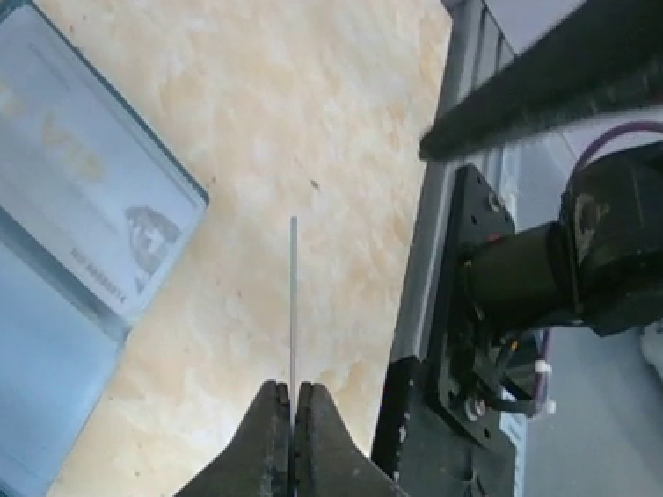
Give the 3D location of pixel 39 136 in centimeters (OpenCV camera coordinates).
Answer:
(-9.3, -3.6, 24.1)

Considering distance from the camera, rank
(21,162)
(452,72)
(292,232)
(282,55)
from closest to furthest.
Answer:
(21,162), (292,232), (282,55), (452,72)

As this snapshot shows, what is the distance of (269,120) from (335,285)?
8.7 cm

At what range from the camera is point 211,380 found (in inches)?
11.51

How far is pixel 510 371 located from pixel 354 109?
0.631ft

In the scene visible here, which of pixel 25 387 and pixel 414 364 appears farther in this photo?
pixel 414 364

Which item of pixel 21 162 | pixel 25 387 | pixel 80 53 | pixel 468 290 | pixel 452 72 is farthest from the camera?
pixel 452 72

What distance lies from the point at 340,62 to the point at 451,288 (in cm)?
14.8

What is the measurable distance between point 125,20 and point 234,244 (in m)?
0.102

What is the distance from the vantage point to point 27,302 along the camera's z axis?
0.730 ft

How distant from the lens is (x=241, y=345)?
31.3cm

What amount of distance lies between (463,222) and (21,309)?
329mm

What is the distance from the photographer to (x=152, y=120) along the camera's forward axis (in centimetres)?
30.9

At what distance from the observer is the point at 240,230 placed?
333 millimetres

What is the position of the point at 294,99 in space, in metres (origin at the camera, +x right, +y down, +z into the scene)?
(-0.020, -0.077, 0.401)

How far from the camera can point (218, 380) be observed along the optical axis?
0.967 ft

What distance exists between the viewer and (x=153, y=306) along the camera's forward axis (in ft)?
0.914

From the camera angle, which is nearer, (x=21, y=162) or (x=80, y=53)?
(x=21, y=162)

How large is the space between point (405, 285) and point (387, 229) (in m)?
0.035

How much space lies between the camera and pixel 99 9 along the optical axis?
0.302m

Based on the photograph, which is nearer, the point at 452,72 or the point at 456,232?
the point at 456,232

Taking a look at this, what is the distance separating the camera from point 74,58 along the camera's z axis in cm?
25.7

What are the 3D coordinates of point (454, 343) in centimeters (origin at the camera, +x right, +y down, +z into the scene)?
(7.0, 5.5, 44.0)
